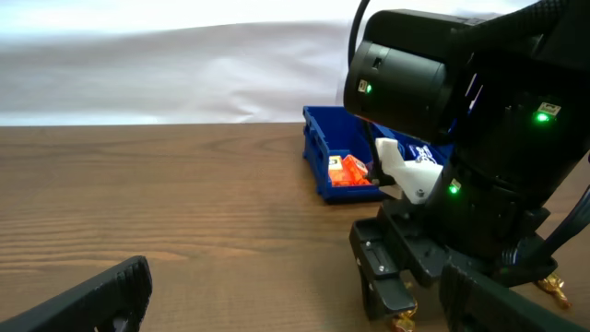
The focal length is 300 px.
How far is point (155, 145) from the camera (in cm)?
52.2
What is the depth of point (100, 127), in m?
0.569
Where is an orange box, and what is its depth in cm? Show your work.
Location: (355, 166)
Opposite edges: (347, 155), (366, 185)
Apparent size = sqrt((366 - 347)^2 + (185 - 155)^2) = 36 px
True size: about 5.2 cm
Depth = focal length * true size / apparent size = 300 * 5.2 / 36 = 43.3 cm
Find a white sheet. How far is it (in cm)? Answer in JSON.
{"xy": [130, 61], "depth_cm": 52.3}
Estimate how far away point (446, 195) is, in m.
0.185
